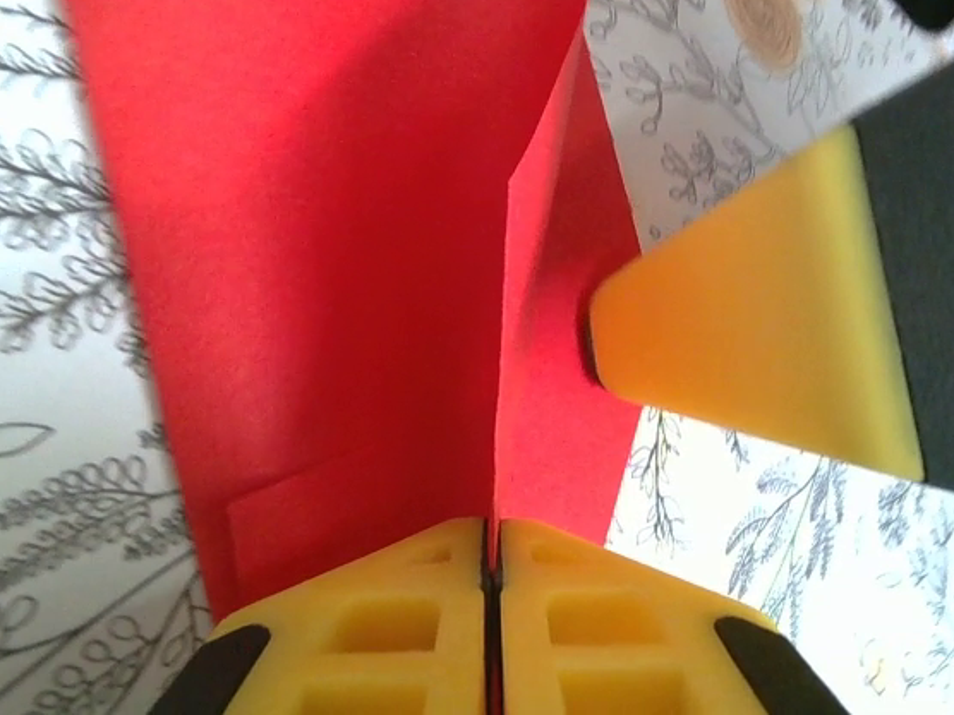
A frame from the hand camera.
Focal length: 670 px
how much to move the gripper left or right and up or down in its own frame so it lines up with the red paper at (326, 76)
0.025 m to the left, 0.059 m up
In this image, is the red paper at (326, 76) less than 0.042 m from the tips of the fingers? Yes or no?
no
